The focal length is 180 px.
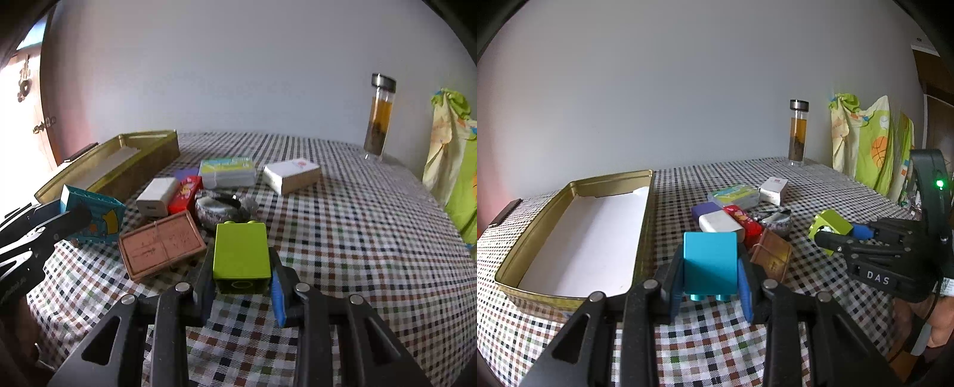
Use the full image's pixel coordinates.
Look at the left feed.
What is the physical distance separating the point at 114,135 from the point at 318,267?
0.790 meters

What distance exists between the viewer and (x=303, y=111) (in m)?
0.417

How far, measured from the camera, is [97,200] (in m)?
0.114

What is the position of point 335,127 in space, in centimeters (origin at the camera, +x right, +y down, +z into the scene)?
(25.7, -20.9, 42.1)

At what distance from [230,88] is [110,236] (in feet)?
1.473

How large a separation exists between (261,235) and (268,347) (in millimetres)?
80

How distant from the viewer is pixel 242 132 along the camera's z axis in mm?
483

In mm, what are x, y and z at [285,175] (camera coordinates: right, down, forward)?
(56, -38, 227)

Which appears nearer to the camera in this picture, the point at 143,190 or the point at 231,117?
the point at 143,190

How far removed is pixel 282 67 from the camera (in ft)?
1.172

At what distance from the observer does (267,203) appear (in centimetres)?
22.3

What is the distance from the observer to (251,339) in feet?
0.332

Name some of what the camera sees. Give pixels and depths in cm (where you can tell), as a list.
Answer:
- red box (186, 193): 18.8 cm
- brown flat box (161, 244): 14.2 cm
- lime green toy brick (241, 253): 10.0 cm
- white carton (292, 174): 22.9 cm
- glass bottle (379, 116)
- green-topped case (228, 170): 23.8 cm

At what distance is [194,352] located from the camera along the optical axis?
3.61 inches

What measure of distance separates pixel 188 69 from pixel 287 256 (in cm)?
52.5

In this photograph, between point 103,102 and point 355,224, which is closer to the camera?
point 355,224

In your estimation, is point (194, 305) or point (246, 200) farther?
point (246, 200)

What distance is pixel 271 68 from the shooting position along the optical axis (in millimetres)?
364
